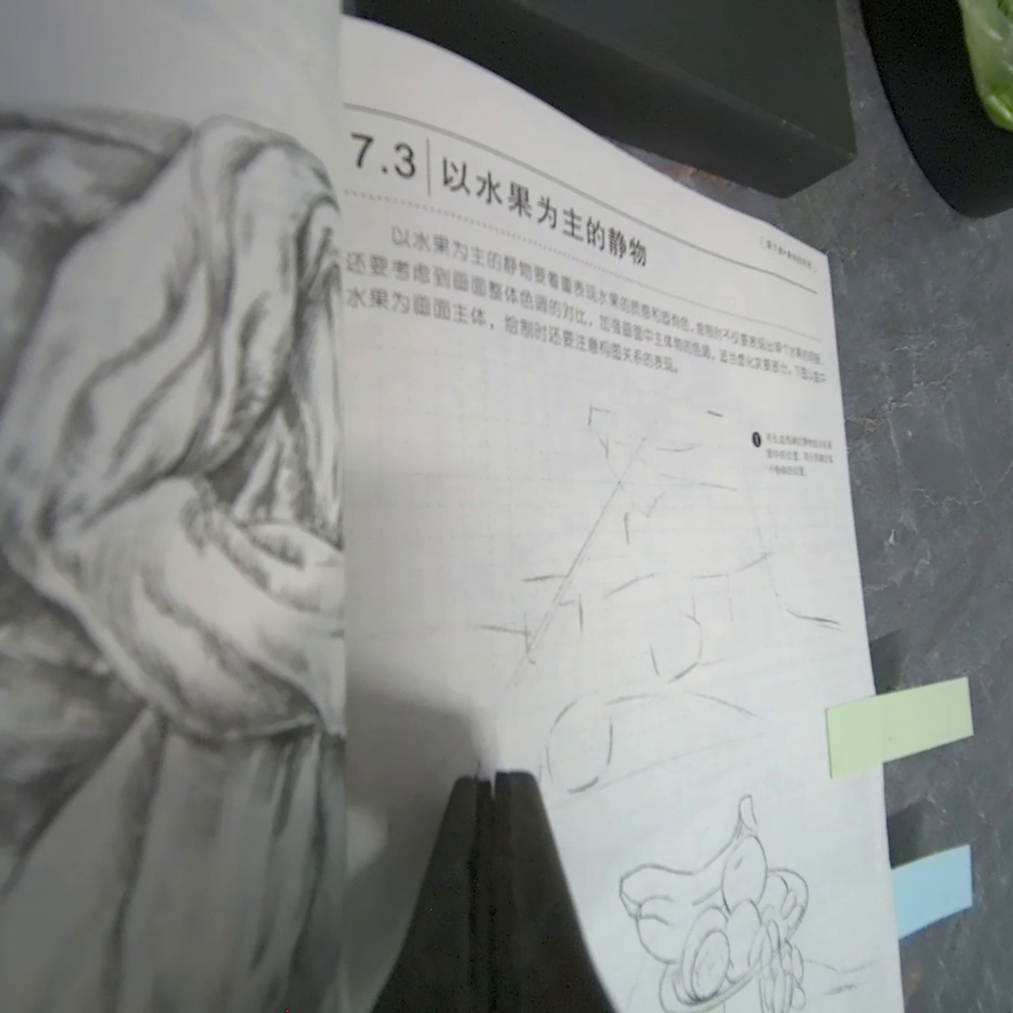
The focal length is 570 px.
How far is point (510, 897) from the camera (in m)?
0.071
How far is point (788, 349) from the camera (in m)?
0.174
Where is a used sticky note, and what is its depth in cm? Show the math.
Location: (886, 726)
Edges: (888, 693), (907, 754)
Size in the image = √((907 − 888)² + (754 − 693)²) = 64 px
True size ≈ 2.4 cm
Distance = focal length × true size ÷ size in the image = 570 × 2.4 ÷ 64 = 21.4 cm
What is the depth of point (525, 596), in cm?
10.8
